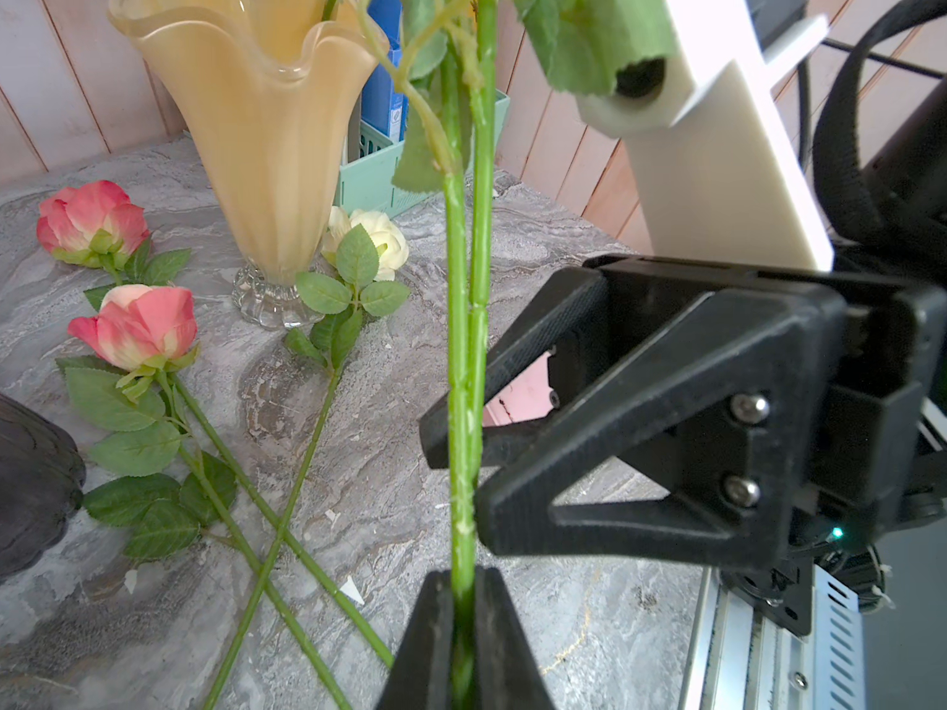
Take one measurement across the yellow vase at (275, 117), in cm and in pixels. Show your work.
Physical span ≈ 11.1 cm
Edges: (199, 151), (368, 76)
Apparent span = √((368 - 199)² + (151 - 76)²) = 185 px
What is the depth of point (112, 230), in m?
0.345
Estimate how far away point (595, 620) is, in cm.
29.9
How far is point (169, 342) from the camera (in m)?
0.296
